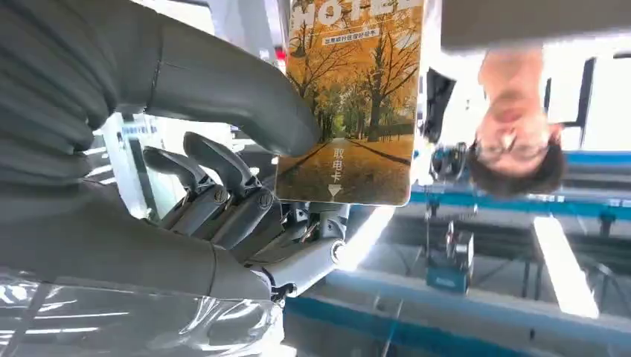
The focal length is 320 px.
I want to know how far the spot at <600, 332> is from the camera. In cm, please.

194.7 cm.

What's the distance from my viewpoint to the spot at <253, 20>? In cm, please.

130.9 cm.

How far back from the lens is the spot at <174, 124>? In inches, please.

124.0 in.

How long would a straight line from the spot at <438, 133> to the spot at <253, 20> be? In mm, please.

1214 mm.

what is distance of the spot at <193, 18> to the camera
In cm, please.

340.5 cm.

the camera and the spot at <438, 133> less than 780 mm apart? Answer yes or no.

No.

